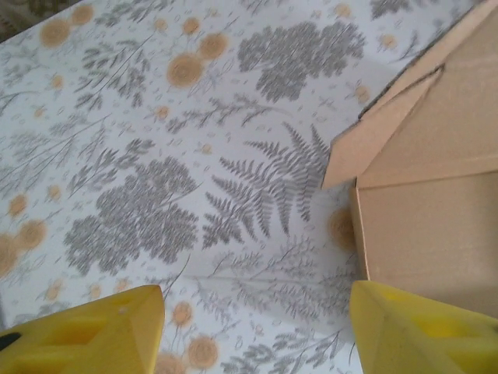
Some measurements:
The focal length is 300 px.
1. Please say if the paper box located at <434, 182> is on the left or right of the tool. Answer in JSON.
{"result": "right"}
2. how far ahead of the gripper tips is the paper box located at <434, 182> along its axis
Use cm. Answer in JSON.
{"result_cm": 16.6}
